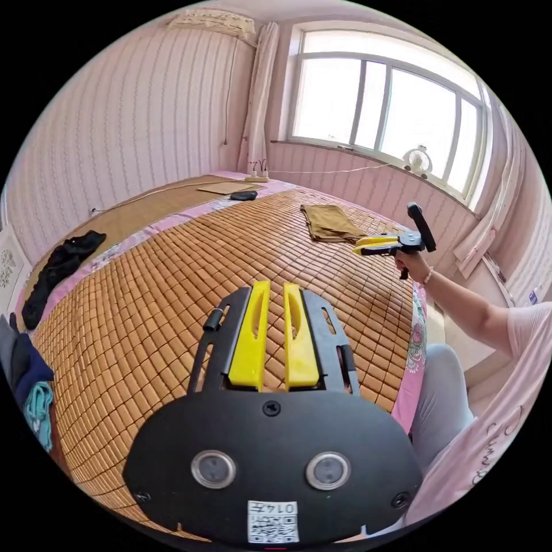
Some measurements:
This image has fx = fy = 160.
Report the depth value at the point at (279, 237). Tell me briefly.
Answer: From the lens, the point at (279, 237) is about 563 mm away.
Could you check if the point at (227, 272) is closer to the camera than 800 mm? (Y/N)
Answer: Y.
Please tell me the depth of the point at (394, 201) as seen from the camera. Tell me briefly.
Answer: The camera is separated from the point at (394, 201) by 1247 mm.
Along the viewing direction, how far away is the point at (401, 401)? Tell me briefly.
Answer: The distance between the lens and the point at (401, 401) is 202 mm.
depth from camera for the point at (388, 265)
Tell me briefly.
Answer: In camera coordinates, the point at (388, 265) has a depth of 503 mm.
